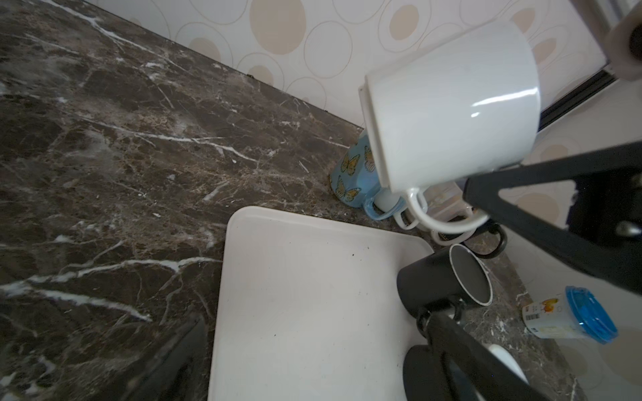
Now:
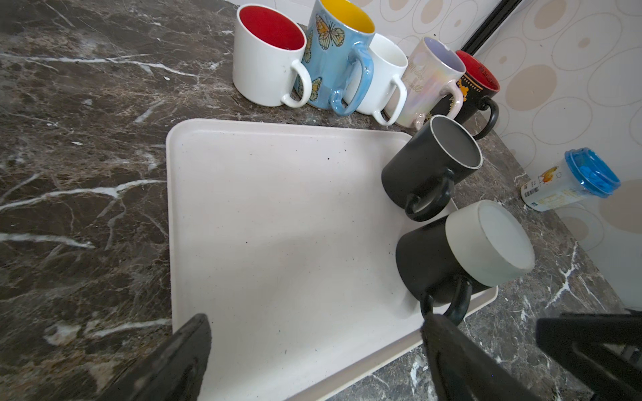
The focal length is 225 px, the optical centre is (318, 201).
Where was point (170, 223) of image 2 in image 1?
[219, 306]
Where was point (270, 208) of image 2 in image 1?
[299, 301]
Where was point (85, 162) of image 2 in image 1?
[159, 234]
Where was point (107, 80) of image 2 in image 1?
[189, 158]
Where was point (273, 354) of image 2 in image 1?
out of view
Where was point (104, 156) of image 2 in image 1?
[175, 229]
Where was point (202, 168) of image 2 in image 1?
[249, 253]
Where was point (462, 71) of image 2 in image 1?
hidden
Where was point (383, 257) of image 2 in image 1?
[391, 369]
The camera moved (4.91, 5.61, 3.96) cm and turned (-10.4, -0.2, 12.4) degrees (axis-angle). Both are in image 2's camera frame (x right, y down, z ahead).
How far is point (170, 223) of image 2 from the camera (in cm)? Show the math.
Match in image 1: (219, 306)
Lens distortion: small
Corrected for the turn = (219, 306) rotated by (10.4, 0.2, -12.4) degrees = (246, 277)
Parallax in x = 246 − 170 = 76 px
Pixels from centre = 246 − 318 = -72 px
Depth = (focal length × move right − pixels from centre × move ahead) ÷ parallax = (225 × 4.91 − (-72) × 3.96) ÷ 76 = (1104.75 − (-285.12)) ÷ 76 = 1389.87 ÷ 76 = 18.3 cm
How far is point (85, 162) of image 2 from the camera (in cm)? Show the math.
Match in image 1: (159, 234)
Lens distortion: small
Corrected for the turn = (159, 234) rotated by (10.4, 0.2, -12.4) degrees = (170, 226)
Parallax in x = 170 − 85 = 85 px
Pixels from centre = 170 − 318 = -148 px
Depth = (focal length × move right − pixels from centre × move ahead) ÷ parallax = (225 × 4.91 − (-148) × 3.96) ÷ 85 = (1104.75 − (-586.08)) ÷ 85 = 1690.83 ÷ 85 = 19.9 cm
